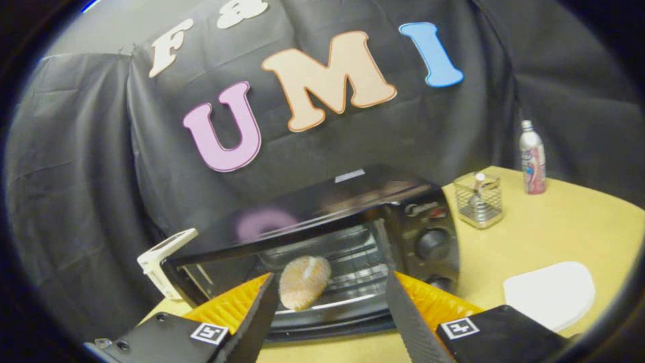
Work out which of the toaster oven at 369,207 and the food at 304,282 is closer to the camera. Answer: toaster oven
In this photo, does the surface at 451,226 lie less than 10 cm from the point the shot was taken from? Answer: no
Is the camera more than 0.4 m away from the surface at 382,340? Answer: no
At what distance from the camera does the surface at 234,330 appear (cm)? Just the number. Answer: 7.0
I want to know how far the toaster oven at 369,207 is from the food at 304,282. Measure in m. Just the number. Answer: 0.152
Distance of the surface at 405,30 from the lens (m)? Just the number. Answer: 0.542
